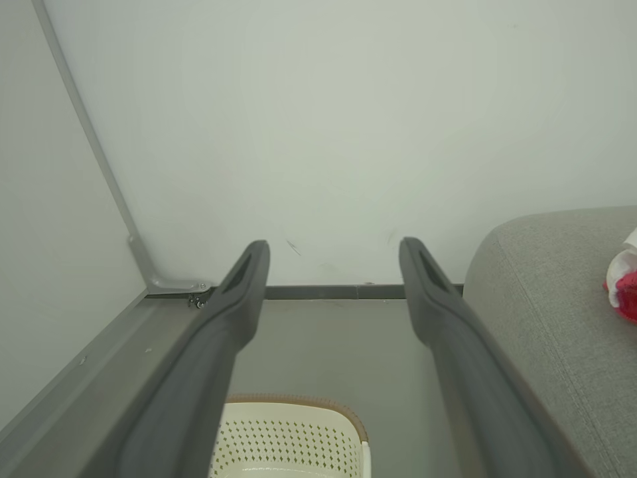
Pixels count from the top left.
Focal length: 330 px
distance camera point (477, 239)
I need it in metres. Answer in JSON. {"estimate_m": 0.787}
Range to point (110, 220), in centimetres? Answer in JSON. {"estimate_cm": 91.9}
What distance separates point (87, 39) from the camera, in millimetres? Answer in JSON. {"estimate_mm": 758}
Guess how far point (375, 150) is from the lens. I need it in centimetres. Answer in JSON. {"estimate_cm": 73.9}
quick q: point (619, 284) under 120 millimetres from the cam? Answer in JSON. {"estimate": false}
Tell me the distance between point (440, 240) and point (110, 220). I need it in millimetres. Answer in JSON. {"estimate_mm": 899}
